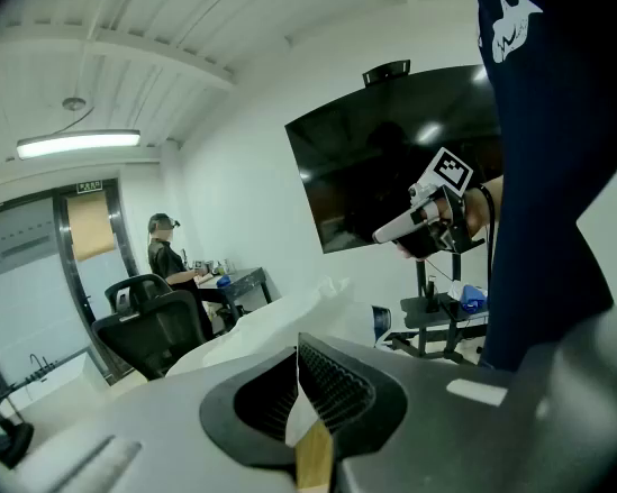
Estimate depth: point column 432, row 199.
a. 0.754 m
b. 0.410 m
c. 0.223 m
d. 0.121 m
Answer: c
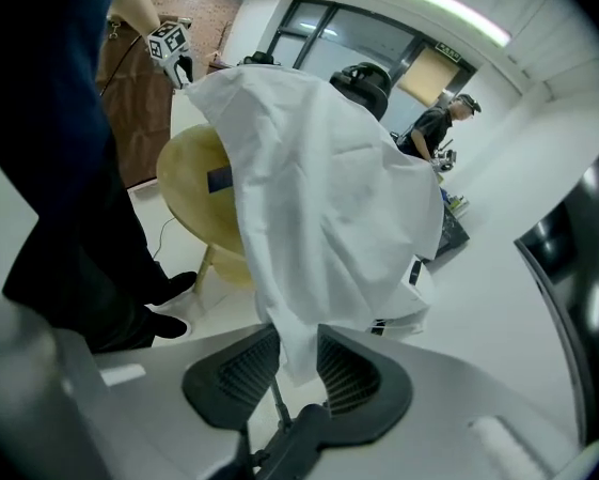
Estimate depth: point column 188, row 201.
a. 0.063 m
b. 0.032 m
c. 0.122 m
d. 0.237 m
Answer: d
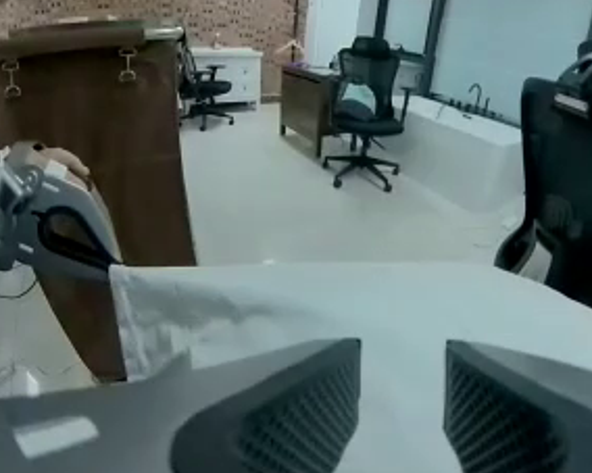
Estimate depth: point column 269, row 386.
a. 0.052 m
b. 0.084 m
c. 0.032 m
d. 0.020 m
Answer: b
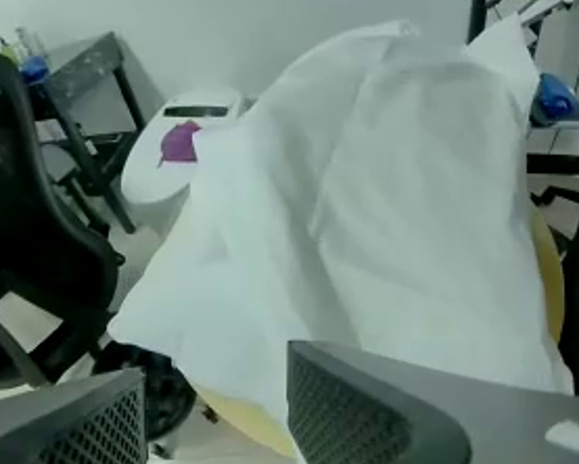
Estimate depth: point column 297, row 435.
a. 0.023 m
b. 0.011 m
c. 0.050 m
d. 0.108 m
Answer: d
